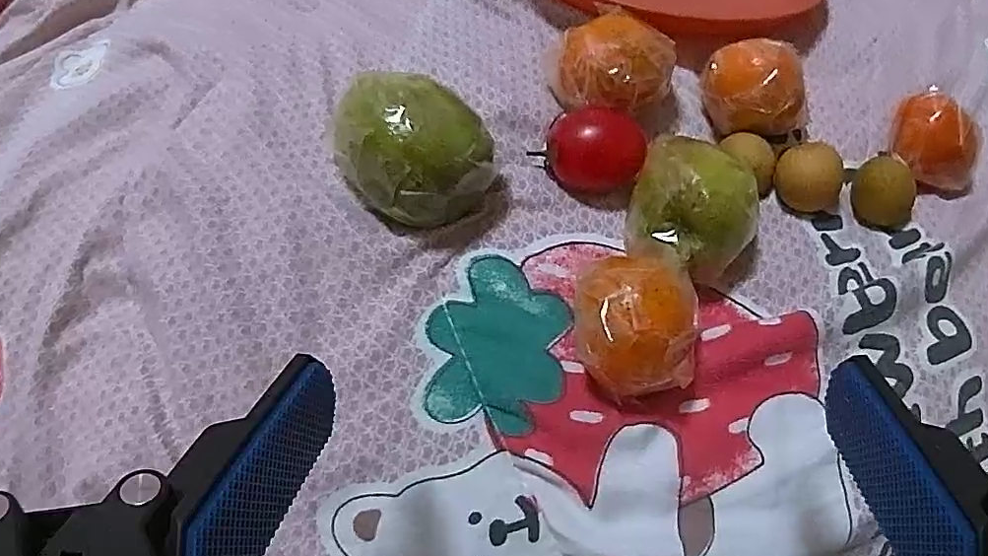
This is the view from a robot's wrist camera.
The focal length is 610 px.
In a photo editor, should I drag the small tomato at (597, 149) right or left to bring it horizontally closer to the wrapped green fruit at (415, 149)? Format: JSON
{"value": "left"}

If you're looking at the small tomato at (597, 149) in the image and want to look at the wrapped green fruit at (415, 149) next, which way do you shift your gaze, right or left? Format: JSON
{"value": "left"}

